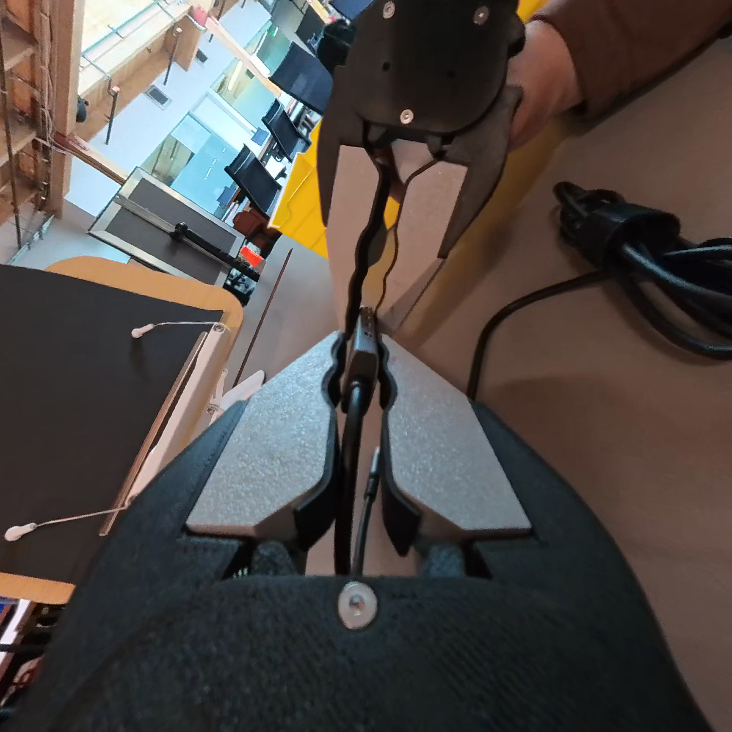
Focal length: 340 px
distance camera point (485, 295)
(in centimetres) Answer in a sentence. The range from the camera to point (485, 295) is 22.4 cm.
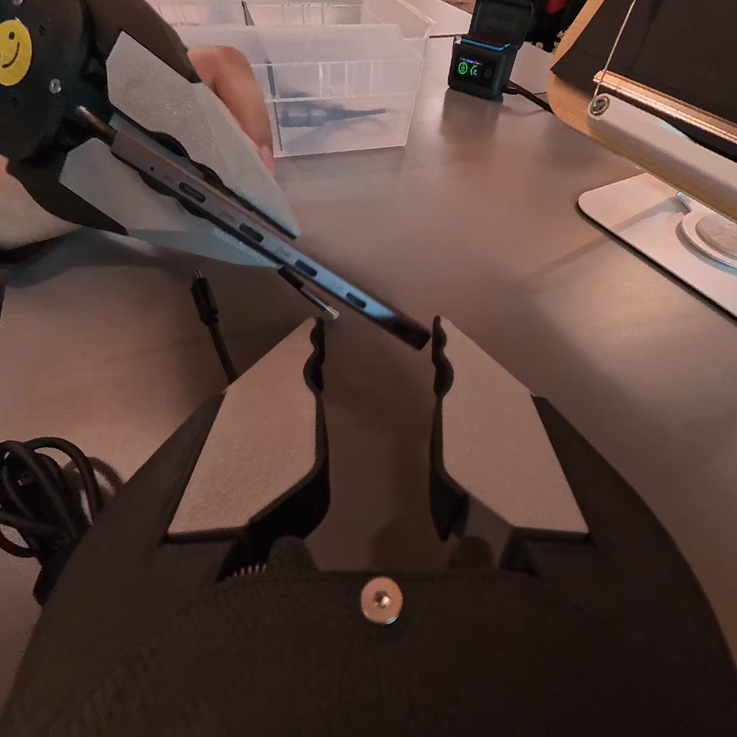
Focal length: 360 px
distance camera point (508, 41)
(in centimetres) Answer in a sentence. The range from the camera to point (508, 41) is 44.4 cm.
